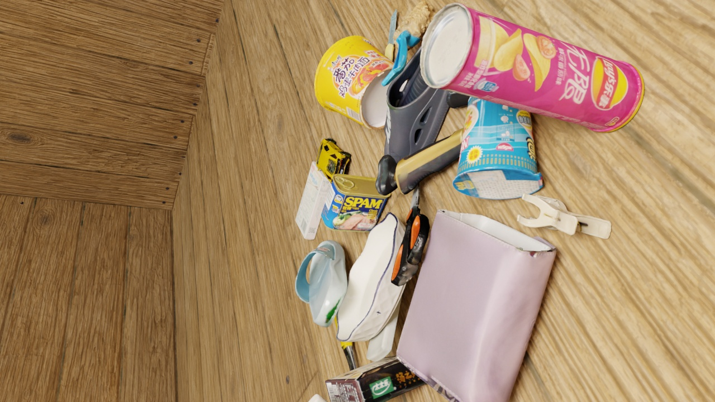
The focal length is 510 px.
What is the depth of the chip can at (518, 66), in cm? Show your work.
Edge pixels: (423, 38), (643, 96)
Actual size across the view ≈ 20.6 cm
Apparent size = √((643 − 423)² + (96 − 38)²) = 228 px
Distance from the camera = focal length × actual size / apparent size = 510 × 20.6 / 228 = 46.1 cm
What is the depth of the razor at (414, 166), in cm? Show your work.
Edge pixels: (375, 181), (460, 152)
Actual size across the view ≈ 12.8 cm
Apparent size = √((460 − 375)² + (181 − 152)²) = 90 px
Distance from the camera = focal length × actual size / apparent size = 510 × 12.8 / 90 = 72.5 cm
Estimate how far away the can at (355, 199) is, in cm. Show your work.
Edge pixels: (325, 202), (386, 202)
Actual size across the view ≈ 10.6 cm
Apparent size = 386 − 325 = 61 px
Distance from the camera = focal length × actual size / apparent size = 510 × 10.6 / 61 = 88.6 cm
